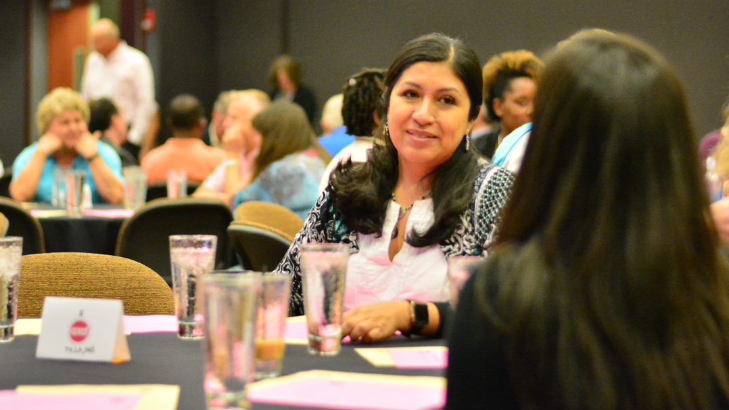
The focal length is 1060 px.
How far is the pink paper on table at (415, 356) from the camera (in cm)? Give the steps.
Endpoints: (391, 358), (447, 358)
Actual span: about 9.2 cm
Span in the image = 447 - 391 = 56 px
Distance = focal length * actual span / span in the image = 1060 * 9.2 / 56 = 174.1 cm
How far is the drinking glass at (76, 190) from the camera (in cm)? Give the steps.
Endpoints: (76, 170), (72, 215)
Actual span: about 21.5 cm
Span in the image = sqrt((76 - 72)^2 + (215 - 170)^2) = 45 px
Distance = focal length * actual span / span in the image = 1060 * 21.5 / 45 = 506.4 cm
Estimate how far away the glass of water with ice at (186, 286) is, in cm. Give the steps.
Endpoints: (192, 235), (192, 339)
Actual span: about 18.2 cm
Span in the image = 339 - 235 = 104 px
Distance = focal length * actual span / span in the image = 1060 * 18.2 / 104 = 185.5 cm
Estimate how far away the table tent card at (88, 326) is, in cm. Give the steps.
Endpoints: (35, 352), (129, 352)
Actual span: about 15.3 cm
Span in the image = 129 - 35 = 94 px
Distance = focal length * actual span / span in the image = 1060 * 15.3 / 94 = 172.5 cm
